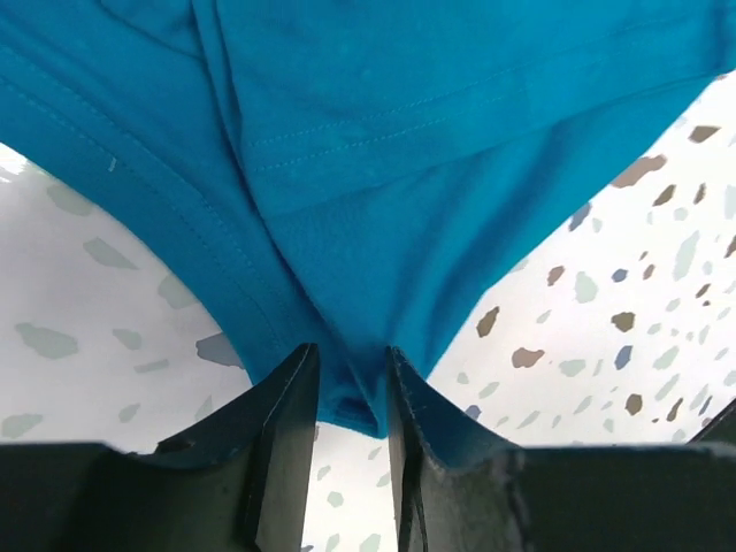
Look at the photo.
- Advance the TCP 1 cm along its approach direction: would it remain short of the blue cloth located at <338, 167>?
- yes
